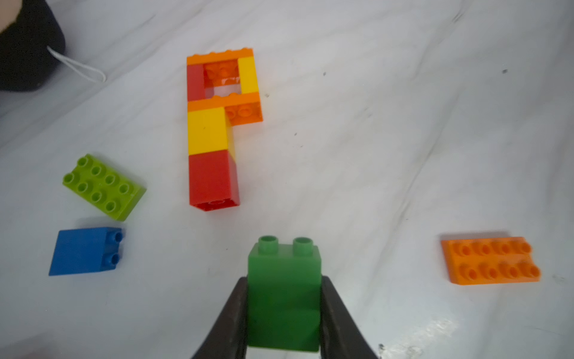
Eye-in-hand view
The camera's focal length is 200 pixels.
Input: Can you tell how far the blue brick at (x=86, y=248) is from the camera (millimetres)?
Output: 156 mm
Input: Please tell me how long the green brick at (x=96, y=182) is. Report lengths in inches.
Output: 2.6 in
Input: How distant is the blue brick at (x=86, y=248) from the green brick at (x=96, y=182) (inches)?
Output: 2.1 in
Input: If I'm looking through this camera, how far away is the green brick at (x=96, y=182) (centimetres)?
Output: 17.9 cm
